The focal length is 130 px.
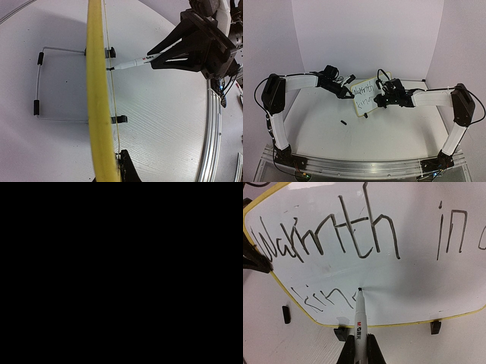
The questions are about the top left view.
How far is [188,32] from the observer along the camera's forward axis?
0.14 metres

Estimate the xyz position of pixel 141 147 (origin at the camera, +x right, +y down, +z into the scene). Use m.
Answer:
(0.049, 0.123, 0.250)

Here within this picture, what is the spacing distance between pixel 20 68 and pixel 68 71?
0.350 ft

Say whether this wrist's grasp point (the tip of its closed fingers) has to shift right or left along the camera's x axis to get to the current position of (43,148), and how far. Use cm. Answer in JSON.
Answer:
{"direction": "left", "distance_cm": 12.9}

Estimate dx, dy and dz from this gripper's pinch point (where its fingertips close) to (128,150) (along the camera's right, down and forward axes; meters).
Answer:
(0.020, 0.071, 0.144)

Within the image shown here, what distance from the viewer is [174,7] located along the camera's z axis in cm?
49.0

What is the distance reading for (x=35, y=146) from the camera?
0.18m

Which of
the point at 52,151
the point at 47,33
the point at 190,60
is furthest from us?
the point at 47,33

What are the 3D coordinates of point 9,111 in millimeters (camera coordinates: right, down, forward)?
(-200, 42, 178)

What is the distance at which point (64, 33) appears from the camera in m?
0.28

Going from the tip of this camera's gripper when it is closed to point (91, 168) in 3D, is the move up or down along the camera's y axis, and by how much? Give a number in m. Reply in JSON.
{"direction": "down", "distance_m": 0.093}

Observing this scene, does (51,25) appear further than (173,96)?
No

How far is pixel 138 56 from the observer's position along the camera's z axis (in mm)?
346

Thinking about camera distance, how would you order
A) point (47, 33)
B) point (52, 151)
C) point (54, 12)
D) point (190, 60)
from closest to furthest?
point (190, 60) < point (52, 151) < point (47, 33) < point (54, 12)

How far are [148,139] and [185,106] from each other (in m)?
0.17

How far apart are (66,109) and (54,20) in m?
0.24

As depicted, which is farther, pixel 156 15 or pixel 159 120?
pixel 156 15

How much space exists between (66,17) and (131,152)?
0.38 m

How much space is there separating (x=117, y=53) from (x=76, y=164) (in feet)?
0.88

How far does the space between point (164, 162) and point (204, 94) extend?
31.3 centimetres

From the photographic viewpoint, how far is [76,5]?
342 millimetres

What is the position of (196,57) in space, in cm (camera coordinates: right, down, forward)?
(10.9, -4.4, 15.6)

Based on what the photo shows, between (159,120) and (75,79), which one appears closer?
(75,79)

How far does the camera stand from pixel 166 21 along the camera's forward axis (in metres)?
0.52

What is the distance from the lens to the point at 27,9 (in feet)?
0.88

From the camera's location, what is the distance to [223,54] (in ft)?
0.38

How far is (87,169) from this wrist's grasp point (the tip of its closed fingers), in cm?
14.8
